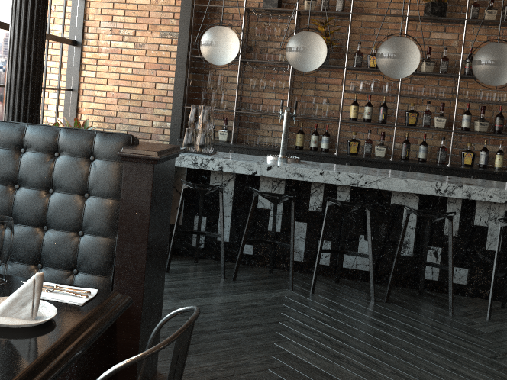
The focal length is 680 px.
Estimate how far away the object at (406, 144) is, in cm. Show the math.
Opposite edges: (407, 132), (405, 160)
True size ≈ 30.7 cm
Size in pixels = √((407 - 405)² + (160 - 132)²) = 28 px
Distance from the camera = focal length · true size / size in pixels = 680 · 30.7 / 28 = 745.6 cm
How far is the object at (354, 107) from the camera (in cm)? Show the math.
Opposite edges: (355, 94), (353, 121)
True size ≈ 29.3 cm
Size in pixels = √((355 - 353)² + (121 - 94)²) = 27 px
Distance from the camera = focal length · true size / size in pixels = 680 · 29.3 / 27 = 737.9 cm
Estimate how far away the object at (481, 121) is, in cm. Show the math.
Opposite edges: (483, 105), (481, 132)
True size ≈ 28.1 cm
Size in pixels = √((483 - 481)² + (132 - 105)²) = 27 px
Distance from the camera = focal length · true size / size in pixels = 680 · 28.1 / 27 = 707.7 cm
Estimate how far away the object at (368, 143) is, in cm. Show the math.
Opposite edges: (370, 129), (367, 157)
True size ≈ 29.5 cm
Size in pixels = √((370 - 367)² + (157 - 129)²) = 28 px
Distance from the camera = focal length · true size / size in pixels = 680 · 29.5 / 28 = 716.4 cm
